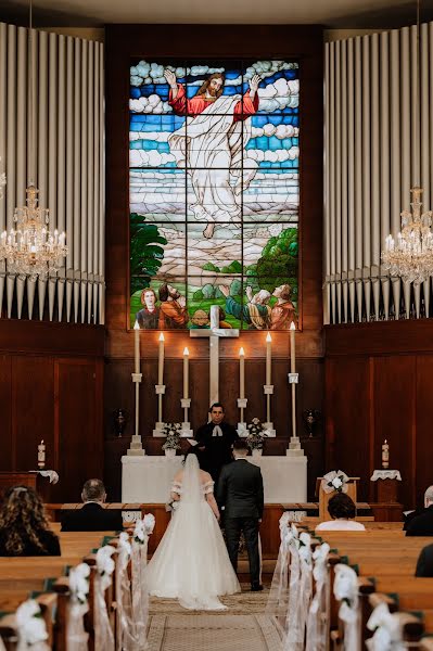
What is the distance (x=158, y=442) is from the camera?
15195 mm

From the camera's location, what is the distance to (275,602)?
9.78 meters

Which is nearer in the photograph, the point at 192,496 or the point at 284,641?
the point at 284,641

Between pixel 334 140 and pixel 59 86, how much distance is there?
146 inches

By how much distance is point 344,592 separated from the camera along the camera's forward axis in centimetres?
516

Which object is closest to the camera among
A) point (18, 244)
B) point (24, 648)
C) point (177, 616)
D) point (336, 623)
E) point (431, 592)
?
point (24, 648)

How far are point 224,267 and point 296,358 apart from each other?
1630 millimetres

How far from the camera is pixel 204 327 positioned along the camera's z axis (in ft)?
50.9

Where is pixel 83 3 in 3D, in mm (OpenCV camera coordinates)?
(-1762, -4247, 15070)

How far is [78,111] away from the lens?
593 inches

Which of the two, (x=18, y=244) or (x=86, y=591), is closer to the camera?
(x=86, y=591)

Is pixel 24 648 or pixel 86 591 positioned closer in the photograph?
pixel 24 648

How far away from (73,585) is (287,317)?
10.5 metres

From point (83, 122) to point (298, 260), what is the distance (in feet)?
11.3

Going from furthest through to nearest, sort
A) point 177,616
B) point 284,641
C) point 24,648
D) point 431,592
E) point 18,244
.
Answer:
point 18,244
point 177,616
point 284,641
point 431,592
point 24,648

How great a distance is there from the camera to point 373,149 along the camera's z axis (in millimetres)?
14938

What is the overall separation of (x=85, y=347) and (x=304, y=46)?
514 cm

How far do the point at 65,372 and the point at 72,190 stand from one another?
7.81ft

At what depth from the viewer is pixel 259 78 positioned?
52.3 feet

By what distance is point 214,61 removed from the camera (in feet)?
52.2

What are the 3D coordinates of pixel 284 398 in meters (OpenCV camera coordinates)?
(0.91, 0.98, 15.26)

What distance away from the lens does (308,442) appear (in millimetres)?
15203

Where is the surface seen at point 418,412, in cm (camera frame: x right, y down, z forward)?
(252, 109, 1428)
